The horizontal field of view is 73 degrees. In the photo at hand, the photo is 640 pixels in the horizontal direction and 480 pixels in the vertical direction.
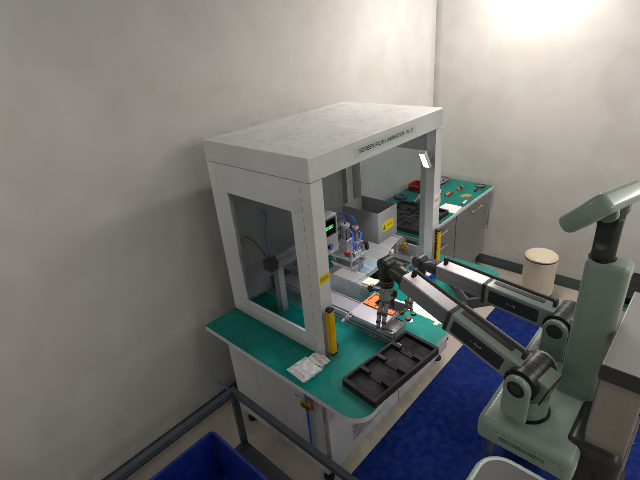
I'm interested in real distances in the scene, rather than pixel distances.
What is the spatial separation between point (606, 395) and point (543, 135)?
2.738 m

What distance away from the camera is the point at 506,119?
354.9cm

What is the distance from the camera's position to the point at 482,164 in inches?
150.80

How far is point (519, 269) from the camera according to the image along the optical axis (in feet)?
12.998

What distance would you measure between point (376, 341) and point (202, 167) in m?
1.274

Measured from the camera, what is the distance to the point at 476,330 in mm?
1414

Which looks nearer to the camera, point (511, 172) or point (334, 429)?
point (334, 429)

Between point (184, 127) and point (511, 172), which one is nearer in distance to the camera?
point (184, 127)

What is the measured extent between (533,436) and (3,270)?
2.017 meters

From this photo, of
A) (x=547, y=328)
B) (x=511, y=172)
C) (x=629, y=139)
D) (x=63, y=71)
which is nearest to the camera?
(x=547, y=328)

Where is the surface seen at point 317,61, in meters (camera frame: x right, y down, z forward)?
(-0.016, -1.125, 2.747)

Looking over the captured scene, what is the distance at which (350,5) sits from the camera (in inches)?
111.87

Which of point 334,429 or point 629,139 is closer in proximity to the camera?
point 334,429

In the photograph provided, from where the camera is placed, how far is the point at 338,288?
2.526 metres

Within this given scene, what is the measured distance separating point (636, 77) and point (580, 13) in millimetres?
570

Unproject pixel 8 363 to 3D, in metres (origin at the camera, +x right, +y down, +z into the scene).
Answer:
(-1.324, 0.525, 1.854)

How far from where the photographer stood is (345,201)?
9.656 ft

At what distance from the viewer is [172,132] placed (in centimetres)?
214.5

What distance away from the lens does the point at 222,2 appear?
7.123 ft

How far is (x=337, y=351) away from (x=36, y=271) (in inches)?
53.58

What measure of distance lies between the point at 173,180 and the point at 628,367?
6.520 ft

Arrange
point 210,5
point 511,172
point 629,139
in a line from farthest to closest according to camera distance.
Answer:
point 511,172 → point 629,139 → point 210,5

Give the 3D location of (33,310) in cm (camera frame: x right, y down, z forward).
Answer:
(-123.2, 30.3, 187.5)
